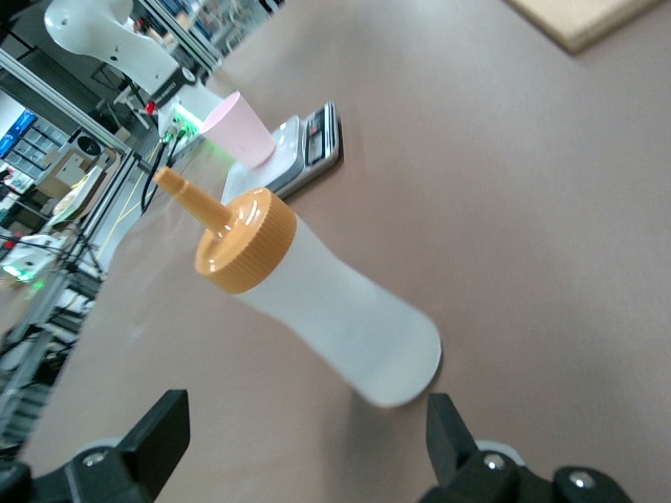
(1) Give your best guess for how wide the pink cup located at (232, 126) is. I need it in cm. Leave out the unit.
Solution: 6.2
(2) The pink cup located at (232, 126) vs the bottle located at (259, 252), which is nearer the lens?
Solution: bottle
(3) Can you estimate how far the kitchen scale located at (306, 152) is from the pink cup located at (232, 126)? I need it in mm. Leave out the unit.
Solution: 100
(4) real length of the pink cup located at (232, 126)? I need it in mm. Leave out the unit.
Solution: 100
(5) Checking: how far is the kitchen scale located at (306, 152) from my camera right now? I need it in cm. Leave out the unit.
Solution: 53.3
